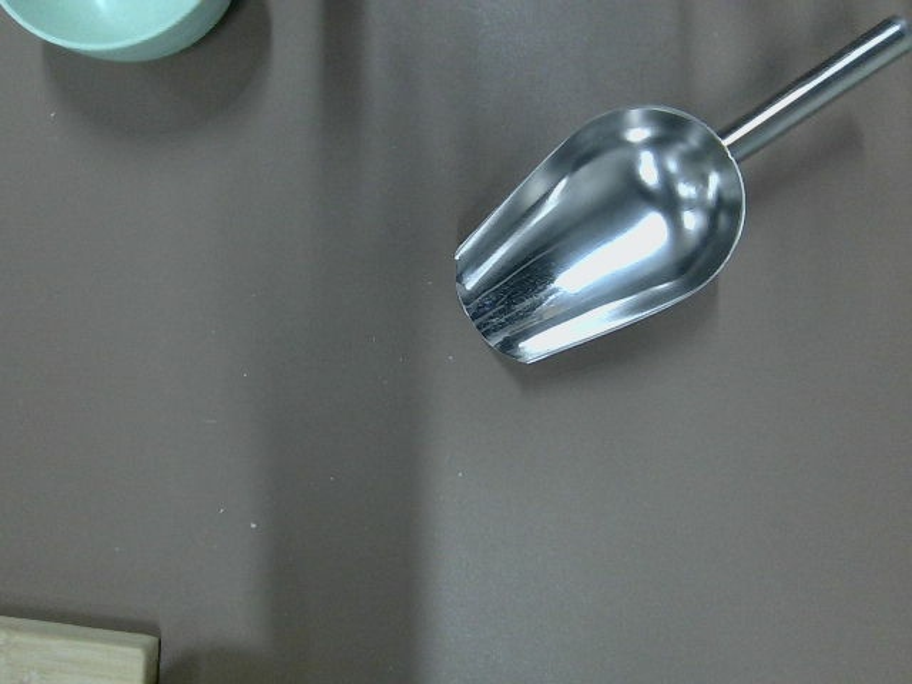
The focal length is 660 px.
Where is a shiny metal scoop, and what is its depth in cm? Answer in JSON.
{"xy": [607, 235], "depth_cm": 32.6}
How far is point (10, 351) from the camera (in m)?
0.38
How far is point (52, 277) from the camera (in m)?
0.38
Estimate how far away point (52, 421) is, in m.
0.37
